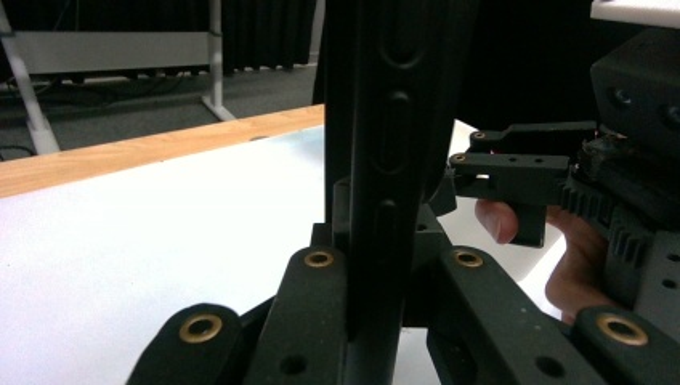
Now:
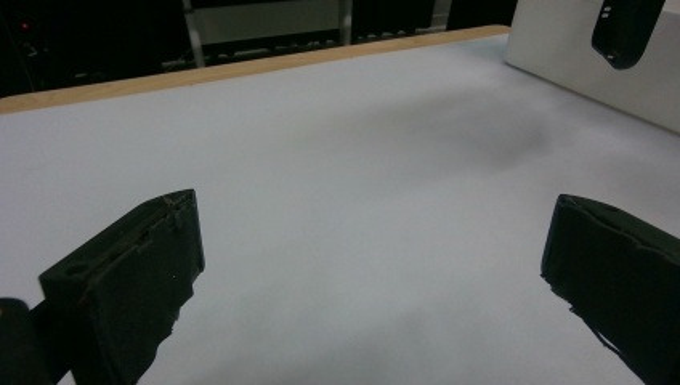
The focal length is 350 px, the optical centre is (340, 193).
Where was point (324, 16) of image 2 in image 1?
[191, 51]
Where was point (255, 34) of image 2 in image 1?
[106, 66]
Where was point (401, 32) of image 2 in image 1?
[280, 67]
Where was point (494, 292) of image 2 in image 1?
out of view
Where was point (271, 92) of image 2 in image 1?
[29, 229]
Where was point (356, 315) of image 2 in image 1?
out of view
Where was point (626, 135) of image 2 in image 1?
hidden
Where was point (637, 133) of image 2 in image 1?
hidden
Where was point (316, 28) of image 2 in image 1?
[182, 62]
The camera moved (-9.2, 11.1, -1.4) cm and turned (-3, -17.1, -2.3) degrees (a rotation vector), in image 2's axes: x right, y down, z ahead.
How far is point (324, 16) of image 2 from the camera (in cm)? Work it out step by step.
Match in image 1: (191, 51)
Lens distortion: small
Without the rotation = (191, 51) rotated by (3, 17.1, 2.3) degrees = (307, 37)
Disparity in y = 37 - 16 = 21 px
Pixels from centre = 37 - 193 = -156 px
Depth = (focal length × move down - pixels from centre × move ahead) / disparity = (350 × 11.1 - (-156) × (-1.4)) / 21 = (3885 - 218.4) / 21 = 3666.6 / 21 = 174.6 cm
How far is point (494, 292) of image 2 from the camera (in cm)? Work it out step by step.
Match in image 1: out of view, so can't triangulate
Estimated depth ≈ 19.1 cm
